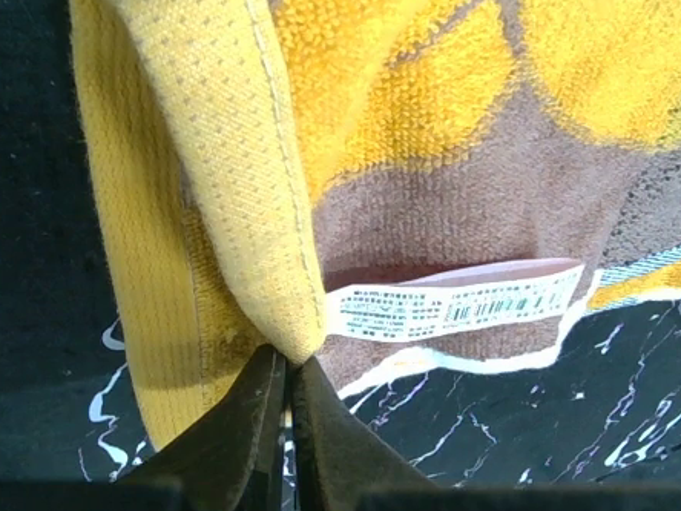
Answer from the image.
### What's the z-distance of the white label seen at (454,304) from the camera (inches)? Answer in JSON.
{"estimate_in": 6.1}

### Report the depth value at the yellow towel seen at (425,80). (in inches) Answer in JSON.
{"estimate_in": 4.6}

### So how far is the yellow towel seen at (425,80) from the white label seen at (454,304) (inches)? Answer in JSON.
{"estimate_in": 2.3}

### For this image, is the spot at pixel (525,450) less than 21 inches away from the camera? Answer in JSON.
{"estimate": true}

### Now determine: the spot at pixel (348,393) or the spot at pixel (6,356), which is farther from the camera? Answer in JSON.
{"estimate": "spot at pixel (348,393)"}

